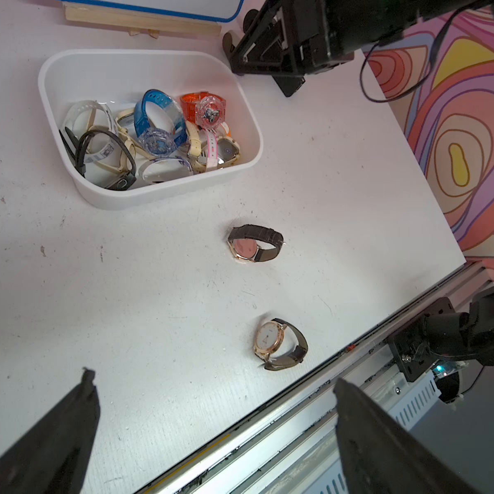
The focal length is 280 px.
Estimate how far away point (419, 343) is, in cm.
44.5
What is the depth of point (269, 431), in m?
0.325
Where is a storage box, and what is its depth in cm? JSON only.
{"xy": [109, 76], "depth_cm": 33.6}
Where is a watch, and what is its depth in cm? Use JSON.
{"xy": [271, 333], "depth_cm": 33.1}
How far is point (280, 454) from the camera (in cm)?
32.5
